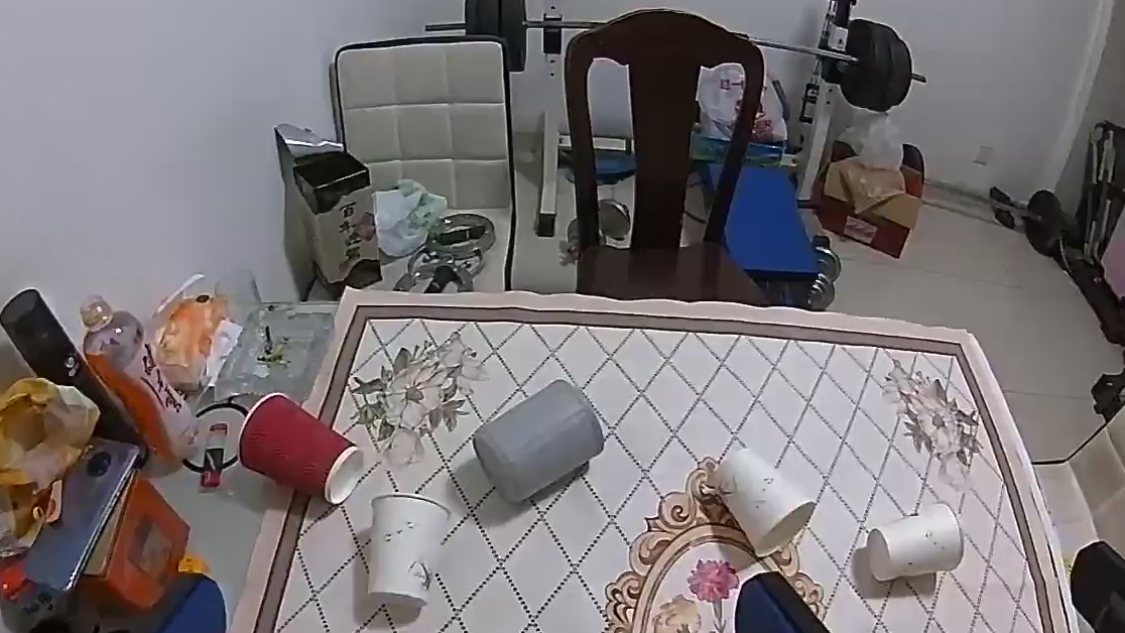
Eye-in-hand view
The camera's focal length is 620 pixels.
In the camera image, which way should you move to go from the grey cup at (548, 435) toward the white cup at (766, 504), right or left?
right
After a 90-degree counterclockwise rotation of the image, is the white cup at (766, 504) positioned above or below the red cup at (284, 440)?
above
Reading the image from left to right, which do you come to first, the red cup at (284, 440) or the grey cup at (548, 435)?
the red cup
